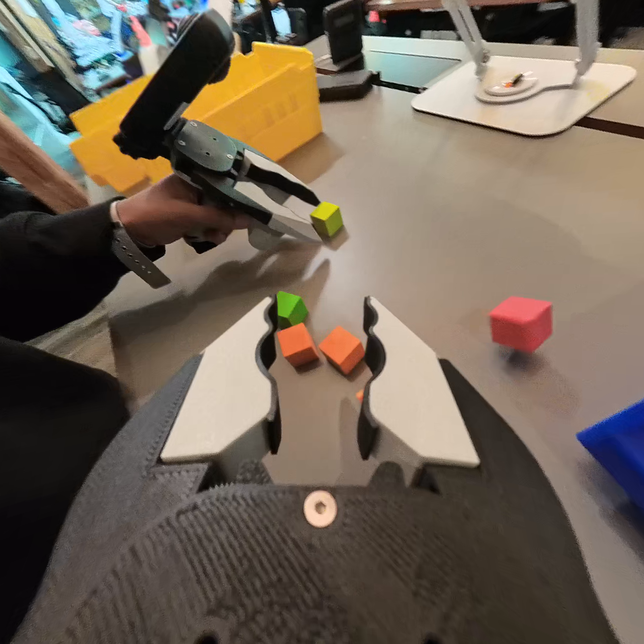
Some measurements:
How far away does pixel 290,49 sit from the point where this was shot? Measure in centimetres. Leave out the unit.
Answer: 41
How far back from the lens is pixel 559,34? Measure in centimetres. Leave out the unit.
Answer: 138
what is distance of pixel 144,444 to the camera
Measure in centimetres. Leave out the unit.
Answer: 6
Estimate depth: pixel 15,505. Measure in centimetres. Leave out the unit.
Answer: 16
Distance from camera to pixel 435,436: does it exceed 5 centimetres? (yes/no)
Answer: Yes
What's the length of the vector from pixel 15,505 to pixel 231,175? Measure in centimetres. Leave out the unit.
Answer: 28
